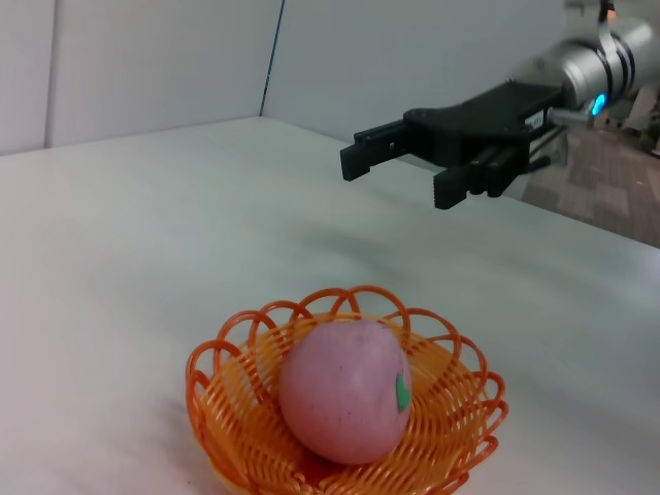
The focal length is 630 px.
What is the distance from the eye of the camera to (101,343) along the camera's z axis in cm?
32.0

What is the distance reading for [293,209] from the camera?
0.567m

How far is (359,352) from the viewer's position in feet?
0.855

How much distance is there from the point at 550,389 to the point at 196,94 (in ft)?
1.720

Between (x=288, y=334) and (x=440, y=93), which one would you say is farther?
(x=440, y=93)

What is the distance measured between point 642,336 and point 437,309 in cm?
17.0

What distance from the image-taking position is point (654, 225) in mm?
3207

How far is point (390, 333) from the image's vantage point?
0.280 metres

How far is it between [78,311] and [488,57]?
621 mm

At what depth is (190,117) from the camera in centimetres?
73.9

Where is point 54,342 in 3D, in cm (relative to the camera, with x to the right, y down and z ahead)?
(-13.3, 4.6, 31.2)

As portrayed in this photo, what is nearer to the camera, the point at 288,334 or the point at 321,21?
the point at 288,334

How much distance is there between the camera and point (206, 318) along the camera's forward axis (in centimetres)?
36.5

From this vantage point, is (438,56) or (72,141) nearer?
(72,141)

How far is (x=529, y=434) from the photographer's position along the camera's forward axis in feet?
1.099

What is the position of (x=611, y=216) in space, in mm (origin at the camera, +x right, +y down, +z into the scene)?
(1441, -172, 3176)

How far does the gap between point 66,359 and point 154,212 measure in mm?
201
